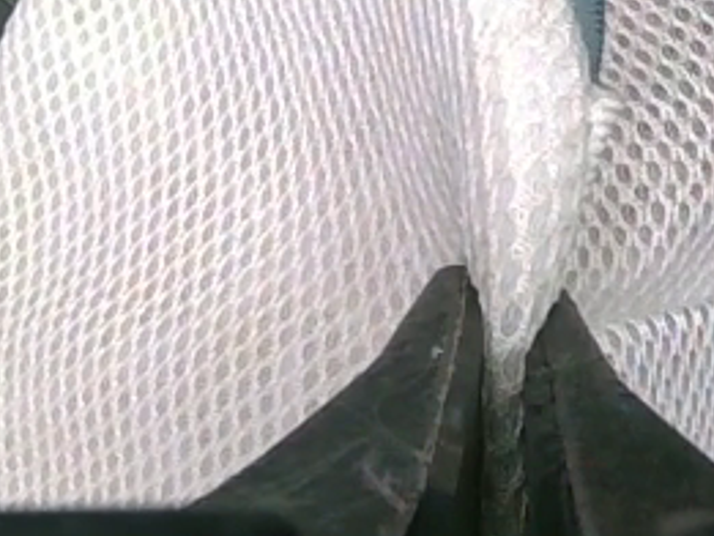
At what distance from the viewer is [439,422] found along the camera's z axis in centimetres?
9.6

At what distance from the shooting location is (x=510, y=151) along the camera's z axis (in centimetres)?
13.0

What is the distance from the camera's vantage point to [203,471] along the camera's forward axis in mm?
178

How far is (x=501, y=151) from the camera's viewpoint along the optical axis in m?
0.131

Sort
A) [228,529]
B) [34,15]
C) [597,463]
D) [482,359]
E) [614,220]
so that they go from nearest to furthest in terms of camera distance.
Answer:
[228,529]
[597,463]
[482,359]
[614,220]
[34,15]

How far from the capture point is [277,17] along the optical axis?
17.7 centimetres

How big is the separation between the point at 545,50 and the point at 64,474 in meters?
0.102

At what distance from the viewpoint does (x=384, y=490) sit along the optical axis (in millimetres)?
83

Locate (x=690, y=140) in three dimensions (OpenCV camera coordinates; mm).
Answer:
(45, -17, 153)

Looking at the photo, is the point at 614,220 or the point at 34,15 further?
the point at 34,15

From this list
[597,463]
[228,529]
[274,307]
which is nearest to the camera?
[228,529]

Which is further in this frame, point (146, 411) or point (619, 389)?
point (146, 411)

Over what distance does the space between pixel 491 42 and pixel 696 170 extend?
0.038 meters

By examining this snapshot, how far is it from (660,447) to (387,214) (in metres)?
0.082

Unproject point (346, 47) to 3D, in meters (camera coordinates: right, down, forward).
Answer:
(-0.001, -0.031, 0.167)

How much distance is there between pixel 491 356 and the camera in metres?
0.125

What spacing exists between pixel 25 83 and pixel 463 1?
96 millimetres

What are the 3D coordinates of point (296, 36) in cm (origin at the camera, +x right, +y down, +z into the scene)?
(-0.8, -3.4, 17.5)

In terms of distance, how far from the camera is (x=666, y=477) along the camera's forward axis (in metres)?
0.083

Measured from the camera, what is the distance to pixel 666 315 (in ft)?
0.518

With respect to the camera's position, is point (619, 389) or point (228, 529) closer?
point (228, 529)

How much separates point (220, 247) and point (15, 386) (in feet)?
0.136

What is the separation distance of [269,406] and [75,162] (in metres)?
0.055
